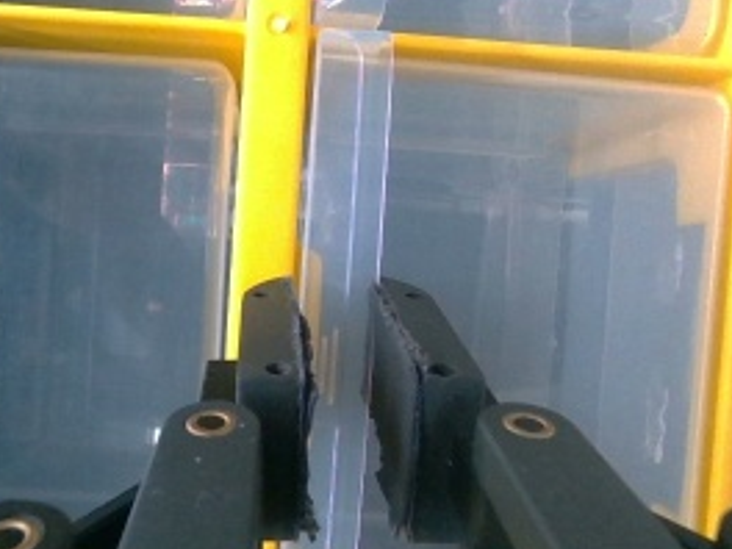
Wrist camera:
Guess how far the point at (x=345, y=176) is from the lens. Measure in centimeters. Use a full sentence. Relative to the camera, the point at (x=345, y=176) sits at a depth of 9.2 cm.
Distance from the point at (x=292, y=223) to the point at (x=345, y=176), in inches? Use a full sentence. As the crow flies, the point at (x=345, y=176) to the point at (x=292, y=223) is 0.4 in.
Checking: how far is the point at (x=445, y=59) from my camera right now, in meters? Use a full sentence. In this image, the depth of the point at (x=445, y=59) is roughly 0.098 m.
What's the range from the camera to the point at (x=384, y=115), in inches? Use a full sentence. In camera coordinates, the point at (x=384, y=115) has a depth of 3.6 in.
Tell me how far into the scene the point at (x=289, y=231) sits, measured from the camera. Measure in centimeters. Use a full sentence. Along the camera's viewing axis, the point at (x=289, y=231) is 9.3 cm out.
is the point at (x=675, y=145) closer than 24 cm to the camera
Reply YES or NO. YES
